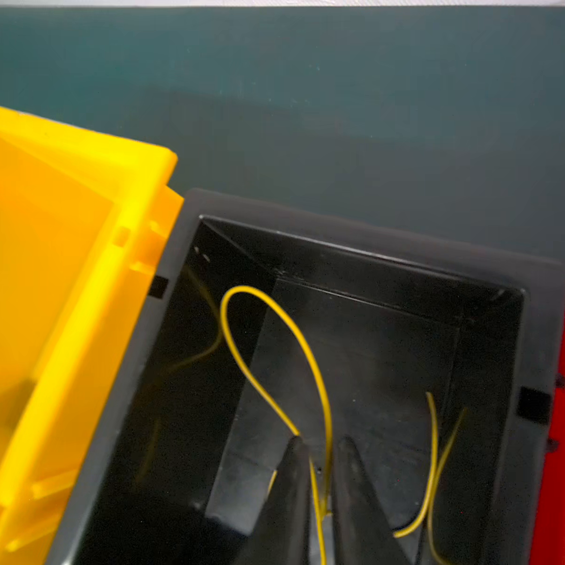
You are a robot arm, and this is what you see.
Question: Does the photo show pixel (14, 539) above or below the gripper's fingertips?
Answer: below

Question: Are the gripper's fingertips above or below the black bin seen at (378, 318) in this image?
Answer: below

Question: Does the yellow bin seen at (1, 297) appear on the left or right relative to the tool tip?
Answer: left

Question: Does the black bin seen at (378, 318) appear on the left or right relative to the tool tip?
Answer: right

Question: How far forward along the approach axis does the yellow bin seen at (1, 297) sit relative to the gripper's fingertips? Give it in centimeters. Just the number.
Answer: 8.4

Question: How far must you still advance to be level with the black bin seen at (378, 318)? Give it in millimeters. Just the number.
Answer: 73

